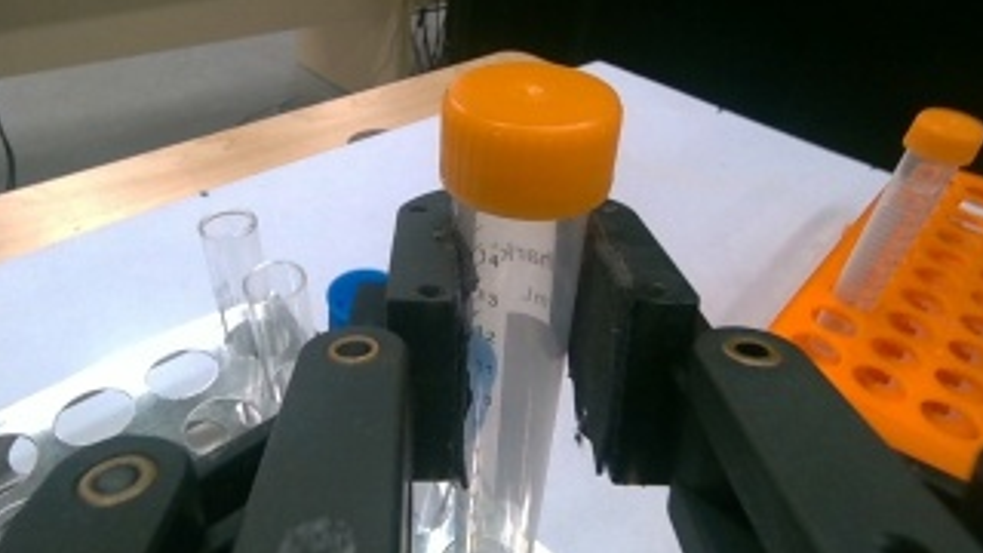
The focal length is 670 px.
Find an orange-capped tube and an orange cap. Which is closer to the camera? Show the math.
Orange-capped tube: at (508, 170), depth: about 7.7 cm
Orange cap: at (947, 133), depth: about 22.2 cm
Depths: 7.7 < 22.2
Closer to the camera: orange-capped tube
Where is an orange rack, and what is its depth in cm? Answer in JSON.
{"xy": [959, 367], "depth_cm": 24.6}
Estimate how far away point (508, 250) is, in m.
0.084
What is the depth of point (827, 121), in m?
1.052
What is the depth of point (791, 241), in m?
0.395
